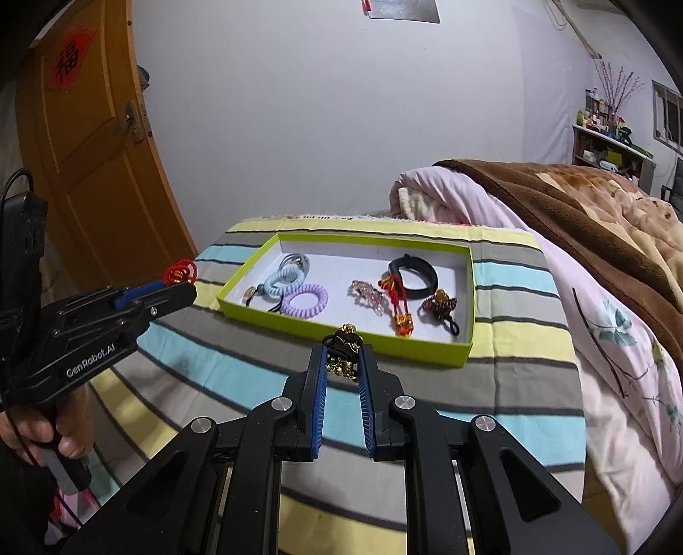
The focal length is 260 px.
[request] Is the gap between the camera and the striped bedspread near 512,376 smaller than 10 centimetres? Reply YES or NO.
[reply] NO
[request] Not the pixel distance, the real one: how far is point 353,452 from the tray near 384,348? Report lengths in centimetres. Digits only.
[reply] 9.6
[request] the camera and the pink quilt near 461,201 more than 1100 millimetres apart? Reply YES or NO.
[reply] NO
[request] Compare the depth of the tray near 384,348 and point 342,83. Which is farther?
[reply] point 342,83
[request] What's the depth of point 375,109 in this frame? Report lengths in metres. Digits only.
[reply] 1.078
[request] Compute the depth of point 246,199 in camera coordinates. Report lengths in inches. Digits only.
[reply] 49.8
